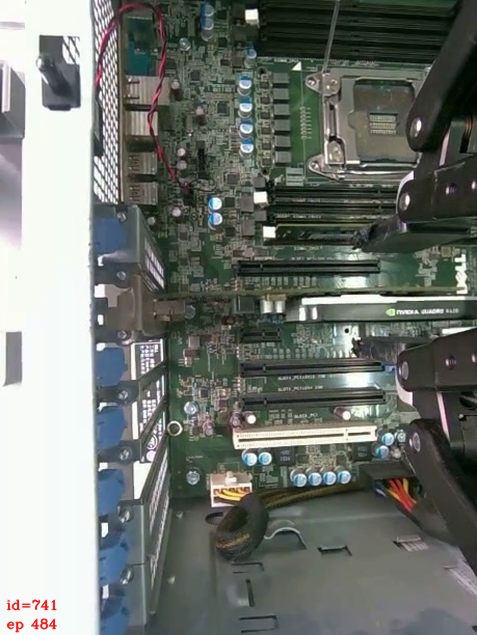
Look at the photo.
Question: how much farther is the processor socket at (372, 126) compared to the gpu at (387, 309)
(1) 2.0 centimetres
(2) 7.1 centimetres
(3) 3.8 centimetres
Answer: (2)

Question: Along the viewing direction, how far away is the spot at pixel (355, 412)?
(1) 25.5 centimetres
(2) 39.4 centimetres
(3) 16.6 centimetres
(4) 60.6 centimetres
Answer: (1)

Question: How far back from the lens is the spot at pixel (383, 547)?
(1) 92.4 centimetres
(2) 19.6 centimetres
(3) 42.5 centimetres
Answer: (2)

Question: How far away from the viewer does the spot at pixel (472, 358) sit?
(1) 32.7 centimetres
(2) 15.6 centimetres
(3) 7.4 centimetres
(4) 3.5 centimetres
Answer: (3)

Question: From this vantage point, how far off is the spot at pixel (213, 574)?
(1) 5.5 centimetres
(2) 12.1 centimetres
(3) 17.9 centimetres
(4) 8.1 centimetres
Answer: (3)

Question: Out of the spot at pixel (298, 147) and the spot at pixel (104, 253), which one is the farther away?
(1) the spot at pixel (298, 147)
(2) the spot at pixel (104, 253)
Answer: (1)

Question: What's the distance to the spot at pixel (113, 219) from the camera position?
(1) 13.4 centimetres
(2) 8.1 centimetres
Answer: (1)

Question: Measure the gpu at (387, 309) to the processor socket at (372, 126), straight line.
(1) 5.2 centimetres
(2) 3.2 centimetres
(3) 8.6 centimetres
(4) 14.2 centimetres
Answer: (4)

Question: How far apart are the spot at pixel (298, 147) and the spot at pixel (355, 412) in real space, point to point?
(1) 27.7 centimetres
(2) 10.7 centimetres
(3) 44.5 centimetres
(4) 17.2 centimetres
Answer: (4)

